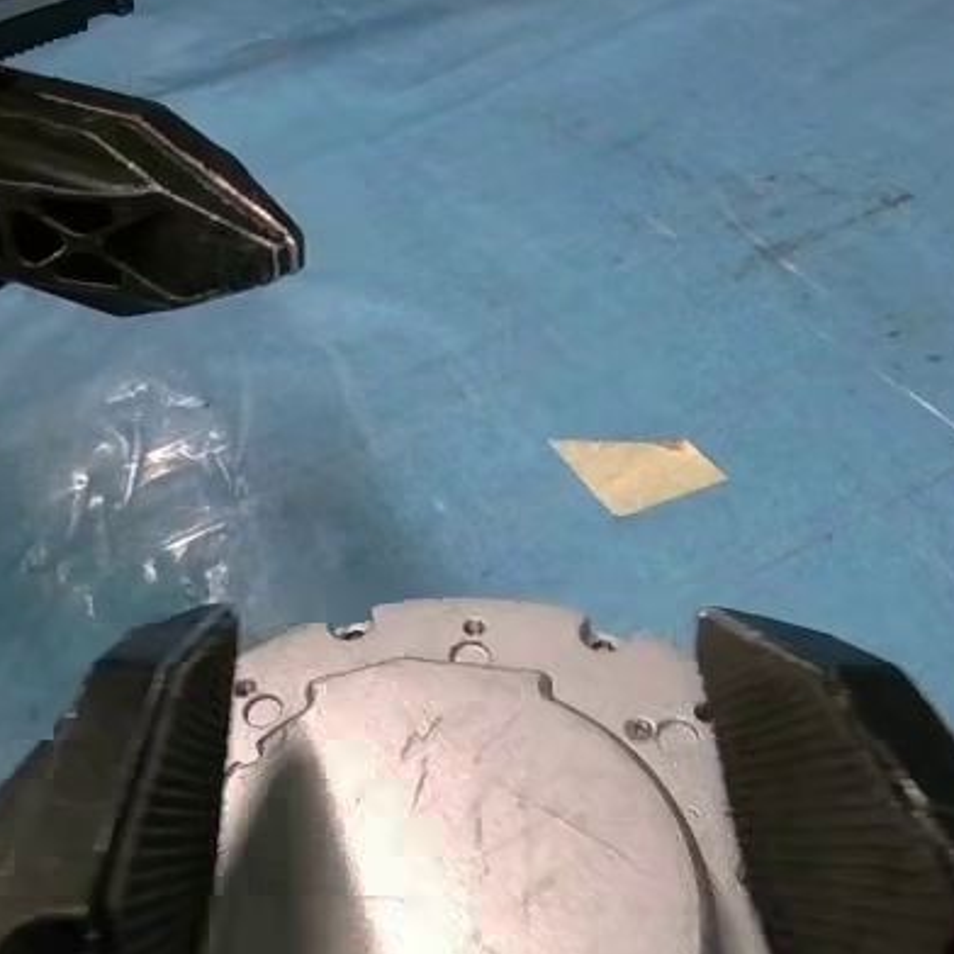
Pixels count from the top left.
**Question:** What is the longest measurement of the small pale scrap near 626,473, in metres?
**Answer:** Roughly 0.029 metres at its longest.

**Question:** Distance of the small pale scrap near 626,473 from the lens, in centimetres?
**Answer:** About 20.1 centimetres from the camera.

